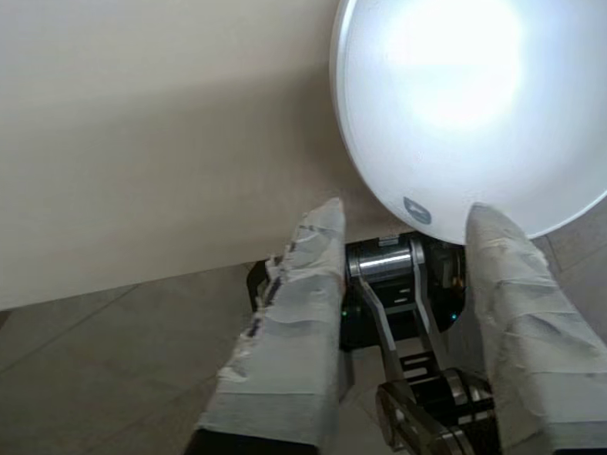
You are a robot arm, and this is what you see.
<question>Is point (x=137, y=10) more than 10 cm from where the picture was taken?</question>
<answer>Yes</answer>
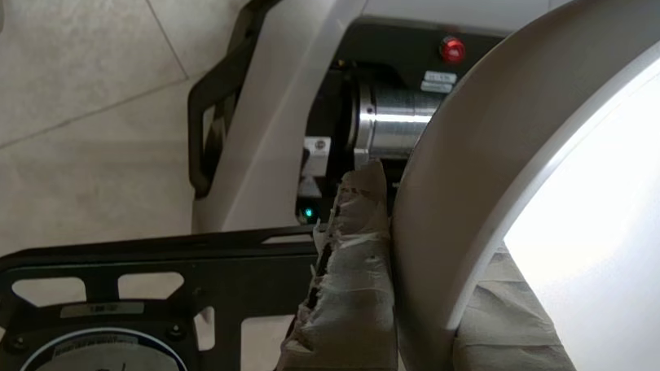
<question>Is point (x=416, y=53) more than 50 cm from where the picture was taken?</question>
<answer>Yes</answer>
